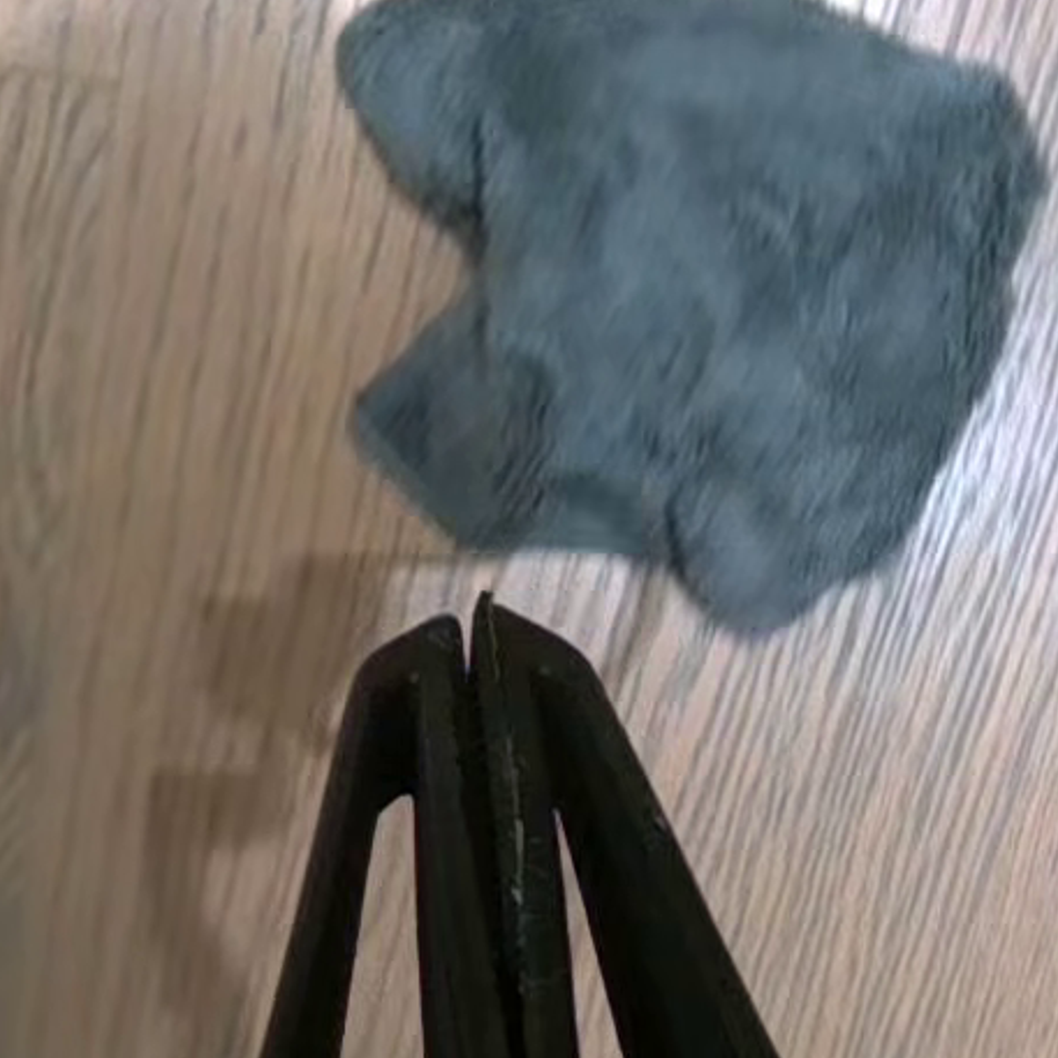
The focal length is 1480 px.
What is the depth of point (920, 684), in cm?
37.1
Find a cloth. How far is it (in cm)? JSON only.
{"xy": [693, 260], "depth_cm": 29.0}
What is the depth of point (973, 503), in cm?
35.8
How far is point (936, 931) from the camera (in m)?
0.391
